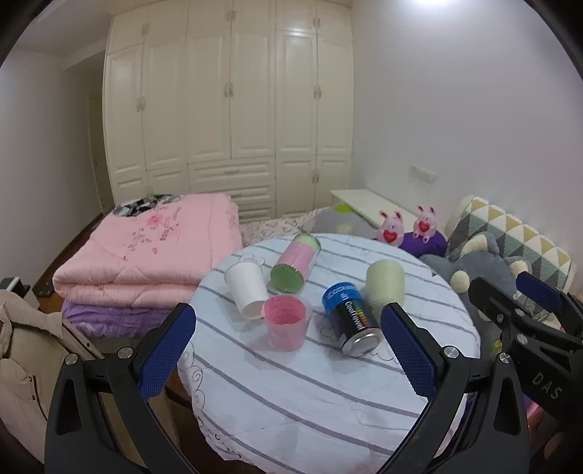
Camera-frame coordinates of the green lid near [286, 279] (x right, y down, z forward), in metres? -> (0.000, 0.072, 0.409)
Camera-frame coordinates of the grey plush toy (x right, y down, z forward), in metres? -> (0.759, 0.078, 0.669)
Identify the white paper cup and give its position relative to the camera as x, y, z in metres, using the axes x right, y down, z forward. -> (-0.066, 0.070, 0.360)
